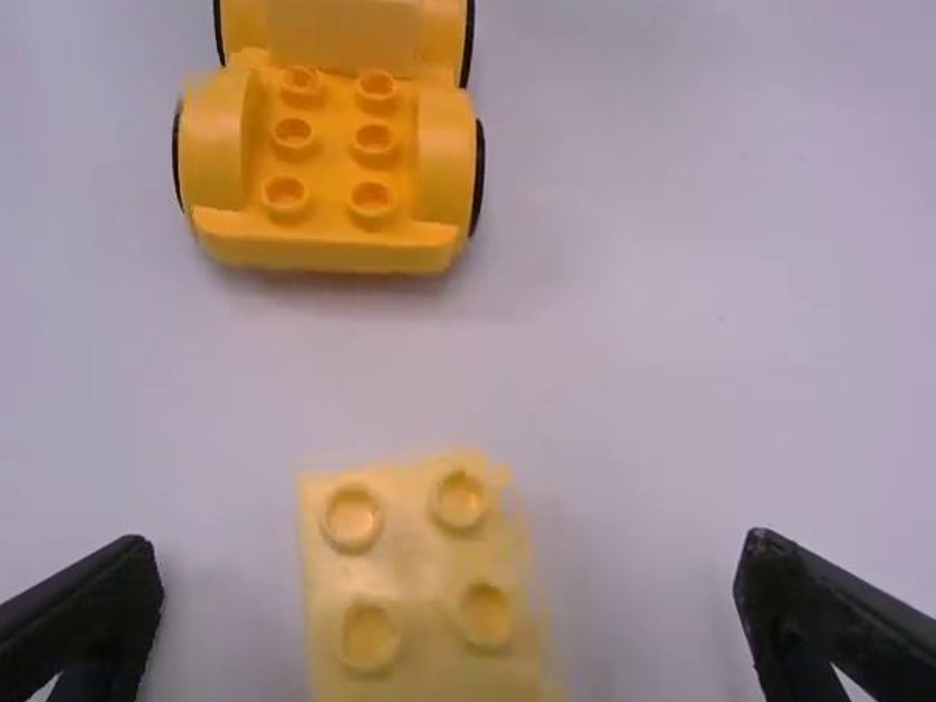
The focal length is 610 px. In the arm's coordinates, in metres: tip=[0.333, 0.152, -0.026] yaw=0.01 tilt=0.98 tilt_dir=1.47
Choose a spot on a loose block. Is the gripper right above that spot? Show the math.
Loose block: at (428, 588)
Going straight down, the gripper lands at: (446, 567)
Error right in the image ≈ -0.003 m
Error up in the image ≈ -0.004 m
Image right, in the arm's axes = (cos(yaw), sin(yaw)) = (cos(0.01), sin(0.01)) = (1.000, 0.010)
Image up, in the arm's axes = (-sin(yaw), cos(yaw)) = (-0.010, 1.000)
Move = error right × image right + error up × image up = -0.003 × (1.000, 0.010) + (-0.004) × (-0.010, 1.000) = (-0.003, -0.004) m
New position = tip + move = (0.333, 0.152) + (-0.003, -0.004) = (0.330, 0.148) m
Distance to move = √((-0.003)² + (-0.004)²) = 0.005 m
Lined up (within 0.02 m)? 0.005 < 0.02, so yes
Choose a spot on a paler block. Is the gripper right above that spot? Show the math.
Paler block: at (343, 25)
Going straight down, the gripper lands at: (446, 567)
Error right in the image ≈ -0.023 m
Error up in the image ≈ 0.105 m
Image right, in the arm's axes = (cos(yaw), sin(yaw)) = (cos(0.01), sin(0.01)) = (1.000, 0.010)
Image up, in the arm's axes = (-sin(yaw), cos(yaw)) = (-0.010, 1.000)
Move = error right × image right + error up × image up = -0.023 × (1.000, 0.010) + 0.105 × (-0.010, 1.000) = (-0.024, 0.105) m
New position = tip + move = (0.333, 0.152) + (-0.024, 0.105) = (0.309, 0.257) m
Distance to move = √((-0.024)² + 0.105²) = 0.108 m
Lined up (within 0.02 m)? 0.108 ≥ 0.02, so no
